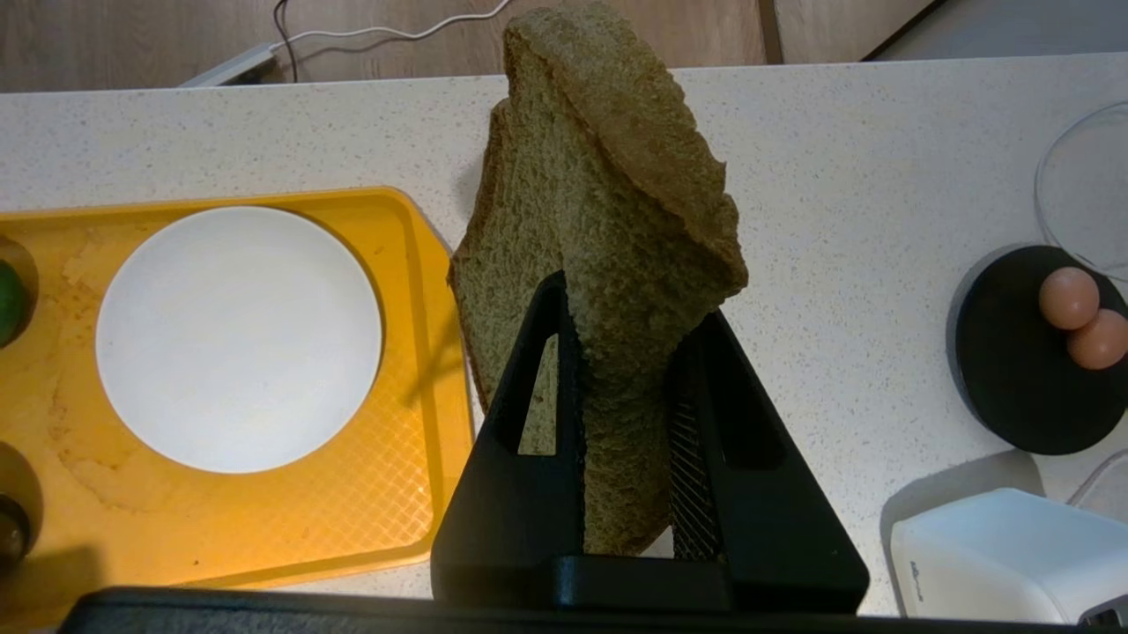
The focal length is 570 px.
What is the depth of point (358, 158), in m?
0.478
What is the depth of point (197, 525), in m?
0.430
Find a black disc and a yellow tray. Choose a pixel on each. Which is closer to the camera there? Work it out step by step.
Black disc: pixel (1022, 387), depth ~ 51.1 cm
Yellow tray: pixel (264, 519), depth ~ 43.6 cm
Compare the depths: 43.6 < 51.1
Closer: yellow tray
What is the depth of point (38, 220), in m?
0.422
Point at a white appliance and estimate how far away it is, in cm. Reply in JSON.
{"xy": [996, 556], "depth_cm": 39.7}
